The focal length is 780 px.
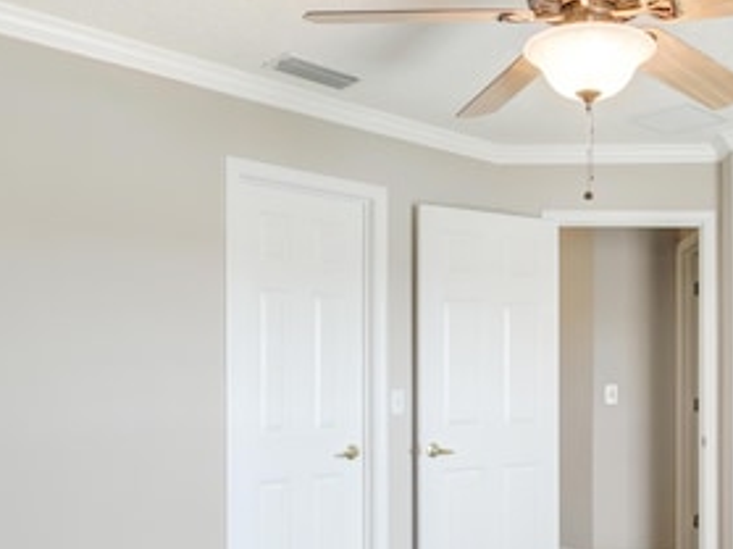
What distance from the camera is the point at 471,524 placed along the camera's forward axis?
3653 mm

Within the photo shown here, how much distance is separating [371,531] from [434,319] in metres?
1.02

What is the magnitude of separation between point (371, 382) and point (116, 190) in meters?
1.28

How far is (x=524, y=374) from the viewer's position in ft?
12.6

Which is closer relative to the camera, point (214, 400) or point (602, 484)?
point (214, 400)

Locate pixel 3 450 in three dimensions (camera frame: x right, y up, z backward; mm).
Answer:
(-1130, -584, -2761)

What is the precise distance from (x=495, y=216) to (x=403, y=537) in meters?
1.60

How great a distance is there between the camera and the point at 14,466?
2769mm

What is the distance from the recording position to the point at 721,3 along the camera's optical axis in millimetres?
1754

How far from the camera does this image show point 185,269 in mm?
3173

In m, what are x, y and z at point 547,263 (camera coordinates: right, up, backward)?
(0.93, 0.05, -3.94)

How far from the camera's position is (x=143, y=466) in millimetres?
2989

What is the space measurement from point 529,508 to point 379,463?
0.84 metres

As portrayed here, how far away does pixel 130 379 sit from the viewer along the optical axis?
301 cm

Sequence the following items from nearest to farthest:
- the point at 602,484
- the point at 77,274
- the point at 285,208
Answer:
the point at 77,274 → the point at 285,208 → the point at 602,484

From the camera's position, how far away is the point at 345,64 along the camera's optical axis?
10.3 feet

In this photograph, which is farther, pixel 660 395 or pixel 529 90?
pixel 660 395

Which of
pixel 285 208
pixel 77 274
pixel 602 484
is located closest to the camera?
pixel 77 274

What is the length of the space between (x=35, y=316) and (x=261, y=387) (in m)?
0.87

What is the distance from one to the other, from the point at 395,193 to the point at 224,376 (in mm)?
1169

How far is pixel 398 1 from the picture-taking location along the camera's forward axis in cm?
259

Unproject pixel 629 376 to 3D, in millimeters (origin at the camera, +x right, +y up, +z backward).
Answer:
(1709, -661, -4865)

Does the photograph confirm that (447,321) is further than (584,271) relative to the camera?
No
